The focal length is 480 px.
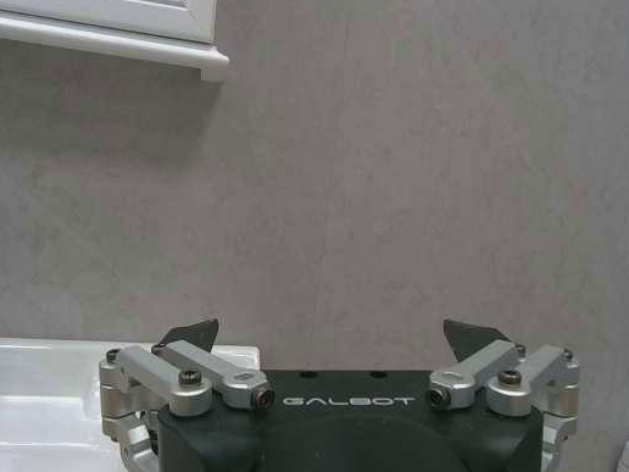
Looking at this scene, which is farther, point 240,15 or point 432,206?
point 432,206

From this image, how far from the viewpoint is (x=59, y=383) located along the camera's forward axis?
62.9cm

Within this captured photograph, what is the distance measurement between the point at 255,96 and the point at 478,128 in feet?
1.131

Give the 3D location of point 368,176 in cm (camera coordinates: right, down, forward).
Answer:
(7.9, -8.8, 70.2)

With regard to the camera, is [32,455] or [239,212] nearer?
[32,455]

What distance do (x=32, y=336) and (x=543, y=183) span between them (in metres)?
0.792

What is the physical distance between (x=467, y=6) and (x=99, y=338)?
706 mm

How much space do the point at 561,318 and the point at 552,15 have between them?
499 millimetres

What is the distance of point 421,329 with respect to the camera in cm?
77.2

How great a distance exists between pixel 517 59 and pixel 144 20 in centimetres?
54.5

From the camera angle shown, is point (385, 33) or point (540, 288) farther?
point (540, 288)

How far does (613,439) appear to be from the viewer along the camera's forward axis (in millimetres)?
915

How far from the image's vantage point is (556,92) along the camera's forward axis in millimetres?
749

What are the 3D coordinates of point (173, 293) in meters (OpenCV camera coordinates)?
(-0.197, 0.080, 0.667)

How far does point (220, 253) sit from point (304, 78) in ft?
0.884

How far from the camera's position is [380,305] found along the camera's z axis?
0.747m

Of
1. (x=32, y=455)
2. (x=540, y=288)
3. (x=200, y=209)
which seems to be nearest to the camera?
(x=32, y=455)

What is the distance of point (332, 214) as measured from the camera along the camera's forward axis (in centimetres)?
69.9

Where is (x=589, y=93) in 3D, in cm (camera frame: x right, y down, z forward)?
(44.4, -23.1, 76.4)

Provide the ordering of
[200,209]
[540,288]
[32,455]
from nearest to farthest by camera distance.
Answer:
1. [32,455]
2. [200,209]
3. [540,288]

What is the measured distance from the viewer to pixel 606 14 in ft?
2.438

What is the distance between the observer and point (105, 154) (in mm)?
608

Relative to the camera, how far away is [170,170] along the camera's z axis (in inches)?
24.85
